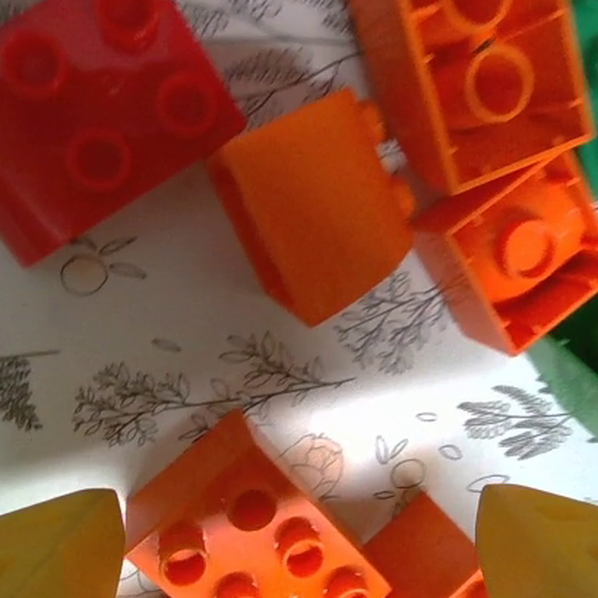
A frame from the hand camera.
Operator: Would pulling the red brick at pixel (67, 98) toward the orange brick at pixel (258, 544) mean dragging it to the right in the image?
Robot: yes
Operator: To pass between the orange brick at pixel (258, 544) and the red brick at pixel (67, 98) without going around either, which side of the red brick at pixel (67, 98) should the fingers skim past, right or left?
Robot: right
